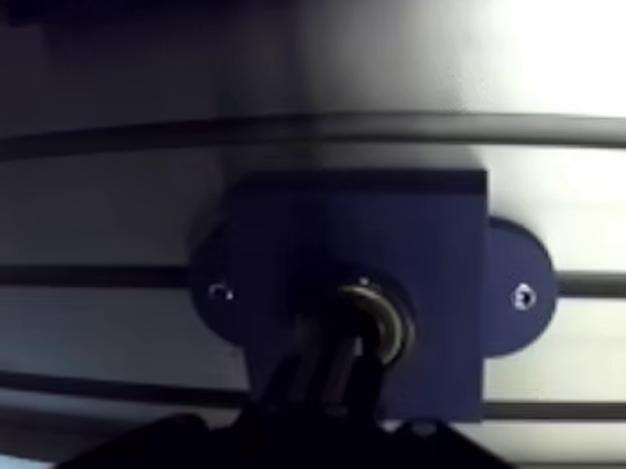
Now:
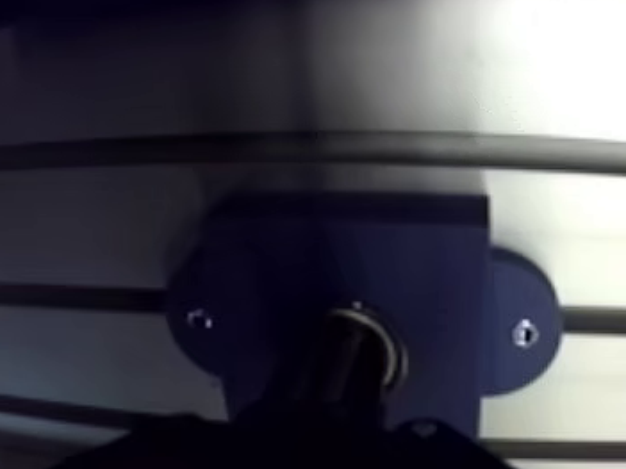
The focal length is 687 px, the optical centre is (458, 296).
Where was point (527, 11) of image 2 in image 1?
out of view
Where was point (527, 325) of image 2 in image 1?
[525, 289]
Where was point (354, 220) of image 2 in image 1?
[362, 194]
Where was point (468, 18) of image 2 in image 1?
[460, 8]
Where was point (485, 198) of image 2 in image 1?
[484, 172]
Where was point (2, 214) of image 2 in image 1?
[29, 201]
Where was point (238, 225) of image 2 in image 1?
[255, 201]
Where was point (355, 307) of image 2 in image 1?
[362, 283]
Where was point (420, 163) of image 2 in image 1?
[420, 140]
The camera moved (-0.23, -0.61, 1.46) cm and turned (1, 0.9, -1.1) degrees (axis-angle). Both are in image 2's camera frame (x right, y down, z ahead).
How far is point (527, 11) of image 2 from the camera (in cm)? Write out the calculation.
In image 1: out of view, so can't triangulate
Depth: about 16.3 cm
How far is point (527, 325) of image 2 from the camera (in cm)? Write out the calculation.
In image 1: (525, 289)
Lens distortion: small
With the camera's turn undone = (525, 289) rotated by (-1, -0.9, 1.1) degrees = (514, 302)
Parallax in y = 302 - 325 = -23 px
Pixels from centre = 302 - 296 = 6 px
Depth = (focal length * move down - pixels from centre * move ahead) / parallax = (687 * (-0.61) - 6 * 1.46) / (-23) = (-419.07 - 8.76) / (-23) = -427.83 / (-23) = 18.6 cm
